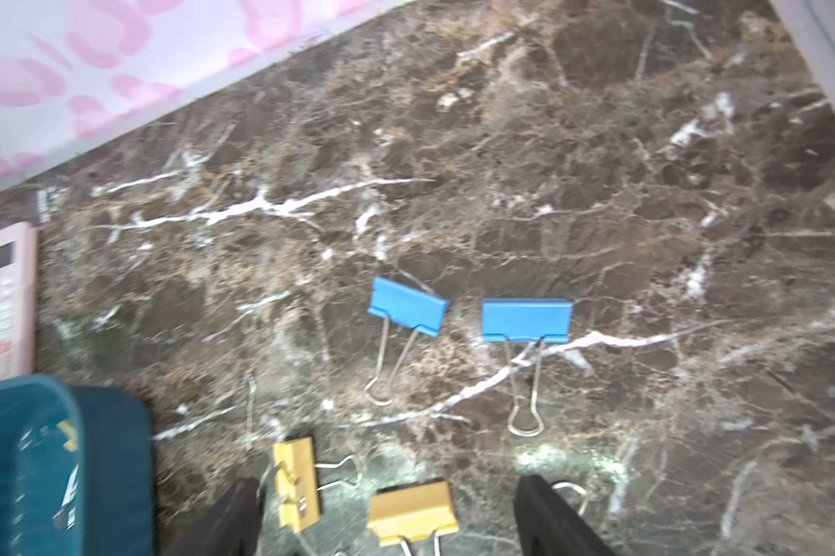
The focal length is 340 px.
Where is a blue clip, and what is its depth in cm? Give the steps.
Location: (402, 304)
Endpoints: (375, 403), (412, 288)
Span in pixels = sqrt((412 - 375)**2 + (403 - 288)**2) = 121 px
Actual span ~ 8.0 cm
Distance = focal length * actual span / span in pixels = 340 * 8.0 / 121 = 22.5 cm
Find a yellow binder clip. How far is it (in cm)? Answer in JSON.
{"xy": [411, 514], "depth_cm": 20.2}
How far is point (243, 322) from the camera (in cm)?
27.4
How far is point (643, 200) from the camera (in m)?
0.22
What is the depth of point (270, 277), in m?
0.28
